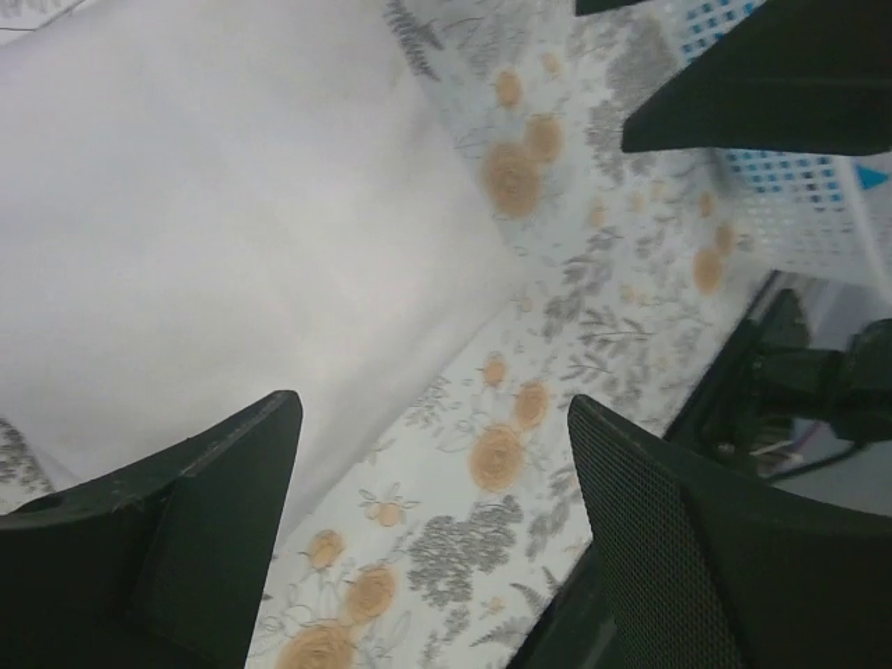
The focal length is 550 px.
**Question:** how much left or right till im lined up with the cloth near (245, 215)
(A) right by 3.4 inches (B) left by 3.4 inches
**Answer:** (B)

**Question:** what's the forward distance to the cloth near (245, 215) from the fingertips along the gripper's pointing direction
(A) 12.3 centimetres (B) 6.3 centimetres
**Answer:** (A)

